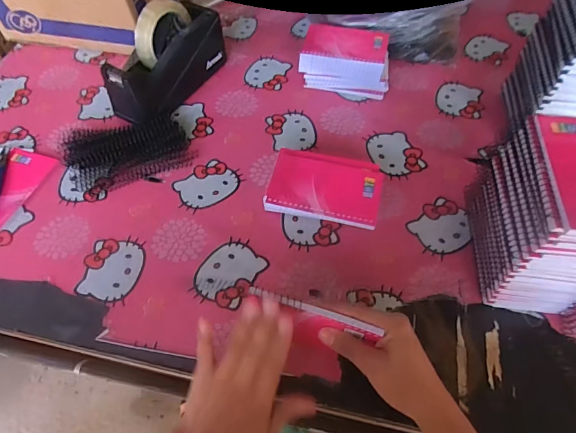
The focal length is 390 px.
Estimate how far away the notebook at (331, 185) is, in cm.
46.8
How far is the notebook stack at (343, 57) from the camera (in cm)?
62.7
